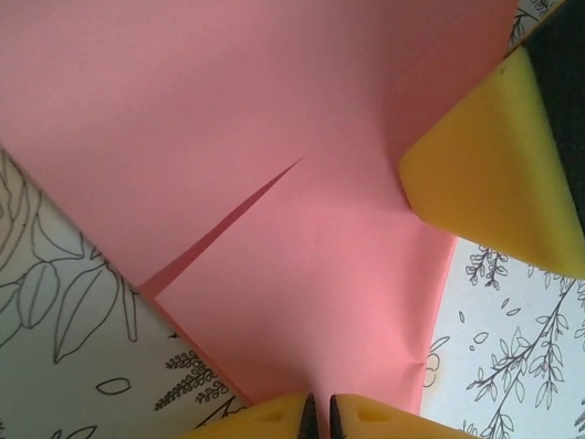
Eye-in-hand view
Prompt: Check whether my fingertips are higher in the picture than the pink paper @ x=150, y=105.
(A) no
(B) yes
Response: A

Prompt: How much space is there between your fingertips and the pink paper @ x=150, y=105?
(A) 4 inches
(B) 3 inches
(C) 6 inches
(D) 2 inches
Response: B

